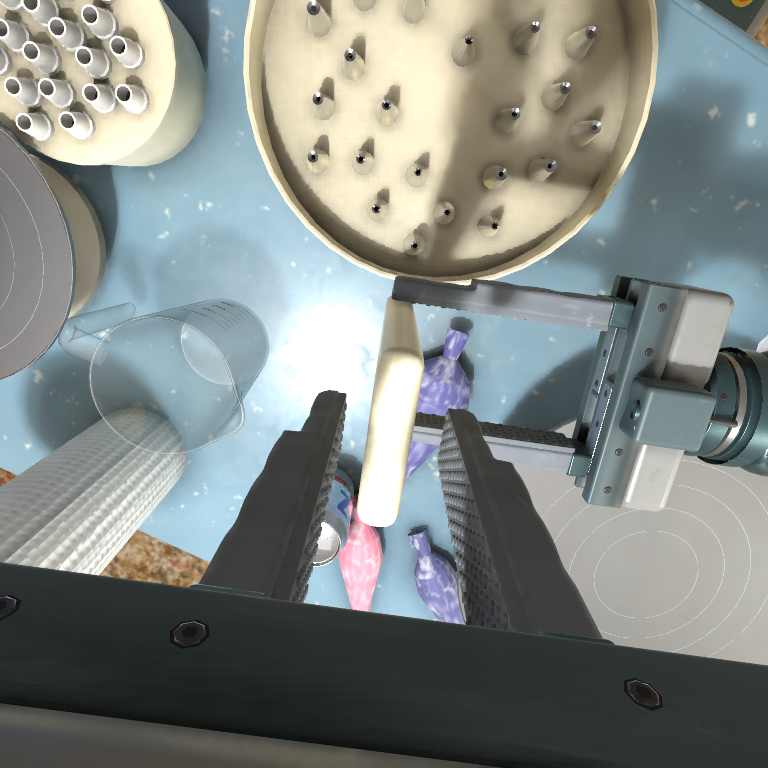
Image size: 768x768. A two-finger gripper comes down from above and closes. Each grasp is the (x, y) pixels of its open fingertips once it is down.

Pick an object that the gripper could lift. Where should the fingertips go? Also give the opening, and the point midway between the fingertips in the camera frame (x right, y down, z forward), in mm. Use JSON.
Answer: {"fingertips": [[512, 62], [538, 19]], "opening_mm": 34, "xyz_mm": [108, -262, 403]}

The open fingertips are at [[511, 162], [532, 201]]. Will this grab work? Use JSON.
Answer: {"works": false, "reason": "slips"}

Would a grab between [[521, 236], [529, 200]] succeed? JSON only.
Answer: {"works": false, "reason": "misses"}

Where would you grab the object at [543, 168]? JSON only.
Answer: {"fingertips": [[517, 167], [560, 171]]}

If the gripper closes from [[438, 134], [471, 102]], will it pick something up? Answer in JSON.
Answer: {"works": false, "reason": "misses"}

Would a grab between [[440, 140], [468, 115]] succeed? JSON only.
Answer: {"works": false, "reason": "misses"}

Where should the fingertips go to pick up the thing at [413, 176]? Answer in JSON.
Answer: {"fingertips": [[400, 192], [430, 162]]}

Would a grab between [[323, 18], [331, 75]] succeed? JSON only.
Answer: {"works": false, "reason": "misses"}

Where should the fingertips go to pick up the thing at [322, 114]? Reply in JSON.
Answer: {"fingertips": [[304, 123], [343, 95]]}

